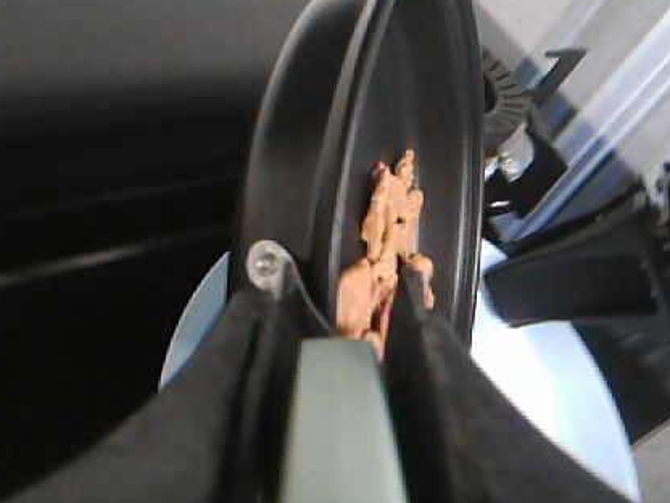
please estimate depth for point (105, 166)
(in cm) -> about 39.3 cm
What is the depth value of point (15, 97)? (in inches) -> about 15.8 in
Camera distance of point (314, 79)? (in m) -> about 0.148 m
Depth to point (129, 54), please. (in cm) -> about 46.0 cm
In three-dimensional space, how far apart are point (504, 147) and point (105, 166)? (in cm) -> about 24.6 cm
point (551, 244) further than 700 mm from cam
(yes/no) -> no
